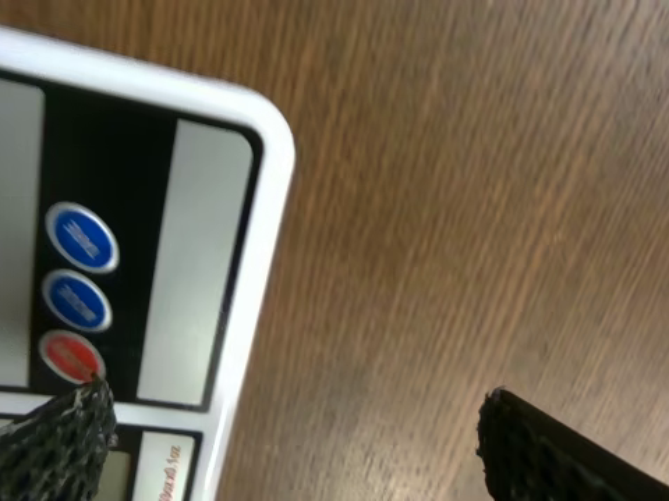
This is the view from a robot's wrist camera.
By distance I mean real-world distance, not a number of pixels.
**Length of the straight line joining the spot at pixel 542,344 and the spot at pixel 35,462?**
12.0 cm

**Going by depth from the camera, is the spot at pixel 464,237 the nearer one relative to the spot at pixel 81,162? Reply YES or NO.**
NO

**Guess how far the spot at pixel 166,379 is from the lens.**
10.2 cm

